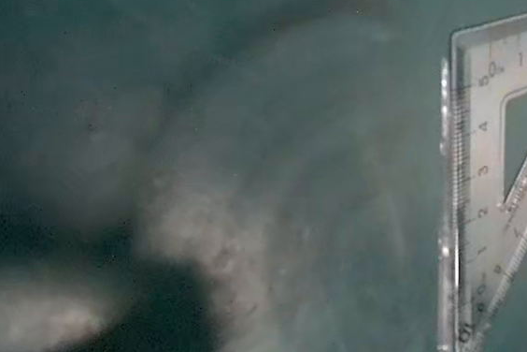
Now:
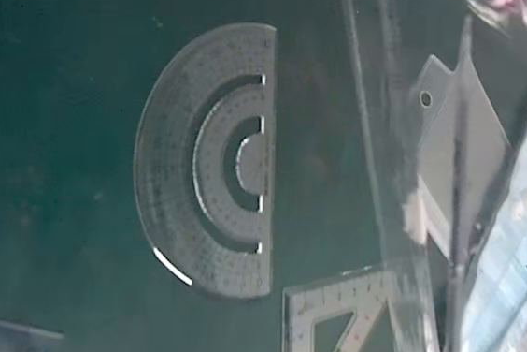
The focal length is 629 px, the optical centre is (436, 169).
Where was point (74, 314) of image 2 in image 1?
out of view
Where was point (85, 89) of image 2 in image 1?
out of view
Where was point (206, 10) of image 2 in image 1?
out of view
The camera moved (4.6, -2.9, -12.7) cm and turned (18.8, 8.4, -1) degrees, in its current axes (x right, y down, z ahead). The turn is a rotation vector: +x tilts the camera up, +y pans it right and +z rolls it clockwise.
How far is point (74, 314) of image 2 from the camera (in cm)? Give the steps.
Same point in image 1: out of view, so can't triangulate
Depth by eye ≈ 18.7 cm
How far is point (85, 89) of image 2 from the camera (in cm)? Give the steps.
Same point in image 1: out of view, so can't triangulate
Depth by eye ≈ 18.5 cm
